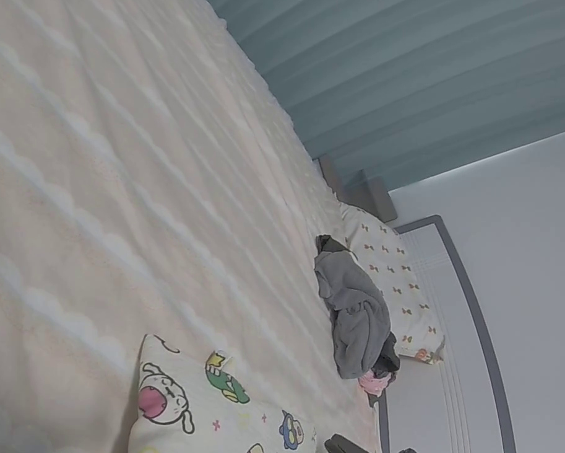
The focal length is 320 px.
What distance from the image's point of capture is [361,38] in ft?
4.61

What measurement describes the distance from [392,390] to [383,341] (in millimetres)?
561

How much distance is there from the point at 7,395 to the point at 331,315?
2.434 ft

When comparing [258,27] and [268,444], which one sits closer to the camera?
[268,444]

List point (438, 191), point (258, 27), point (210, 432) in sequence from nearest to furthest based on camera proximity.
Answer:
point (210, 432) < point (258, 27) < point (438, 191)

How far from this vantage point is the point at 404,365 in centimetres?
120.7

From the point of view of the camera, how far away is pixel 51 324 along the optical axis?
0.478ft

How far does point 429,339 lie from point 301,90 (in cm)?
117.6

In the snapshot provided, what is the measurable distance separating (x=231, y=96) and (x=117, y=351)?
1.951 ft

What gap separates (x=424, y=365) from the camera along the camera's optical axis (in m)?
1.17

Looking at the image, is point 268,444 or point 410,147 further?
point 410,147

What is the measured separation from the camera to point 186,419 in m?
0.17

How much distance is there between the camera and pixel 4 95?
17.4 centimetres

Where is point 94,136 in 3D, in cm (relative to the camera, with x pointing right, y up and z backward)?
(-15.4, 8.6, -24.8)

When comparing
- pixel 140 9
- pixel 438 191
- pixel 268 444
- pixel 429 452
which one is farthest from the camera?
pixel 438 191

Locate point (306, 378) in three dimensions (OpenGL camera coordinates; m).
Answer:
(0.050, -0.241, -0.500)

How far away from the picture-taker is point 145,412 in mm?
157

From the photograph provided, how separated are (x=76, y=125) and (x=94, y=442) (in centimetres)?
24.7

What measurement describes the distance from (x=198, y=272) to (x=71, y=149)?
0.548ft

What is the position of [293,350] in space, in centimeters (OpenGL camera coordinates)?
(2.4, -18.6, -48.1)

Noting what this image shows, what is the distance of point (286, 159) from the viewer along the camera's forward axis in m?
0.93

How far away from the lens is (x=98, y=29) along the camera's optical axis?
1.090 feet

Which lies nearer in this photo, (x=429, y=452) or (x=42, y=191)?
(x=42, y=191)
